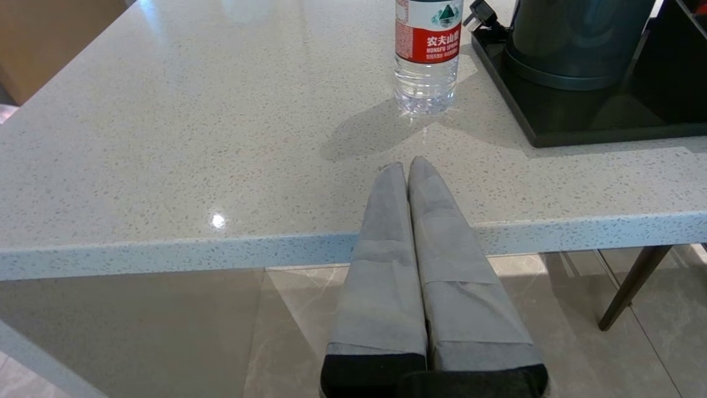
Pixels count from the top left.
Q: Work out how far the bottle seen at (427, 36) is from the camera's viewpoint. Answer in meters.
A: 0.370 meters.
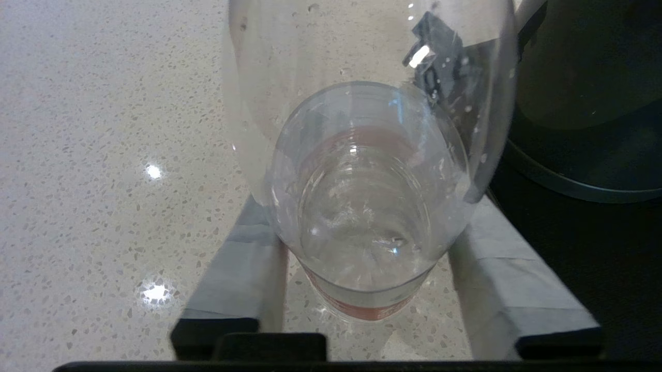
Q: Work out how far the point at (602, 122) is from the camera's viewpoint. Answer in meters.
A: 0.172 meters.
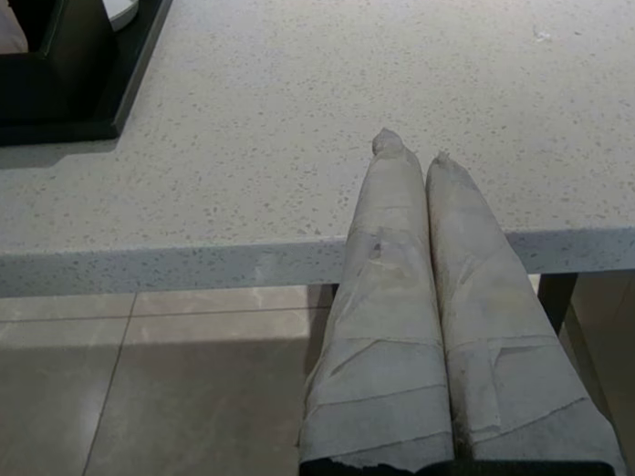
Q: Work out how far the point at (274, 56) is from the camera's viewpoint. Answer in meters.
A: 0.435 meters.
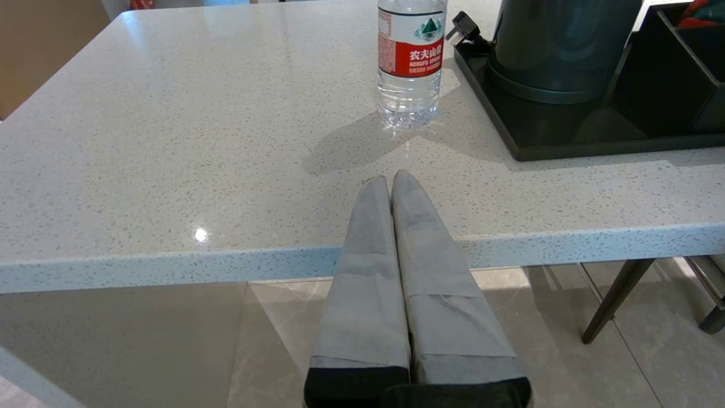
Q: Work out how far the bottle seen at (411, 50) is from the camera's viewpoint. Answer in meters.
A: 0.377 meters.
